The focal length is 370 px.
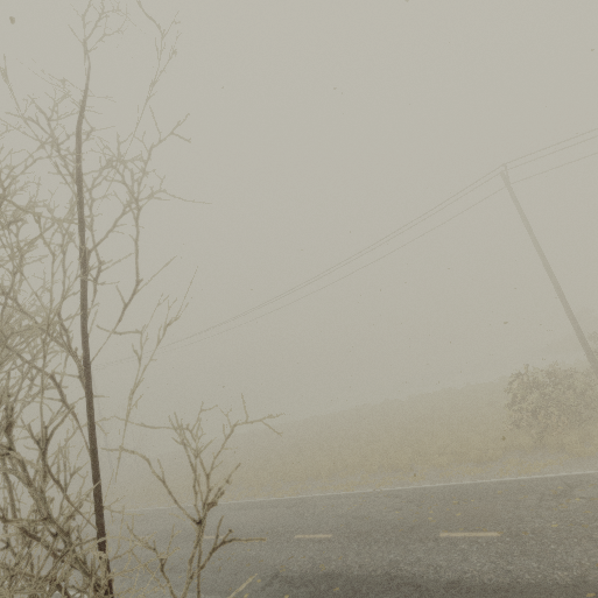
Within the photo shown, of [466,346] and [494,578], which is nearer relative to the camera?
[494,578]

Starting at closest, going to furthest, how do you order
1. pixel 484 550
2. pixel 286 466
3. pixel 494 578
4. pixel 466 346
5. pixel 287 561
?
1. pixel 494 578
2. pixel 484 550
3. pixel 287 561
4. pixel 286 466
5. pixel 466 346

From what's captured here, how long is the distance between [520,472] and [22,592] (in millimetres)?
14211

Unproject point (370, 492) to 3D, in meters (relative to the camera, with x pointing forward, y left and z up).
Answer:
(14.74, -2.76, -7.64)

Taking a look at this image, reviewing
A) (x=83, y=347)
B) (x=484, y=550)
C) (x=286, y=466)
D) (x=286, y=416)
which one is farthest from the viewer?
(x=286, y=416)

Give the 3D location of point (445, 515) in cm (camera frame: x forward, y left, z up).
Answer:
(1102, -426, -636)

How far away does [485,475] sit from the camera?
13.6 m

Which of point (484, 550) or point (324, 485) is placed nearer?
point (484, 550)

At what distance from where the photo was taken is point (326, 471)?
1906 centimetres

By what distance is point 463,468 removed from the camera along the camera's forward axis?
581 inches

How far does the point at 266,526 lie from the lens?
14.3 metres

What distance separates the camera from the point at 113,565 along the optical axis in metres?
15.1

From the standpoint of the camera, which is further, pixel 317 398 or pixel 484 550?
pixel 317 398

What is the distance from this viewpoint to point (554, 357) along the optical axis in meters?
34.2

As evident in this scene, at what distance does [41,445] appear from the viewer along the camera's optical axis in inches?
144

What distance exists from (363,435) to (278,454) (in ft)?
21.0

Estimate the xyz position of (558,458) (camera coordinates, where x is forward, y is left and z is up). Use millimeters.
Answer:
(13155, -8931, -5552)

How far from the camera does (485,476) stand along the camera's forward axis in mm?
13520

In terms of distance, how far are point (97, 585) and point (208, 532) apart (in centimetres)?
1349

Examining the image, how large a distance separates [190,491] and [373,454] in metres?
13.2

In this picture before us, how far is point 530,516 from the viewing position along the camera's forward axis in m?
9.68
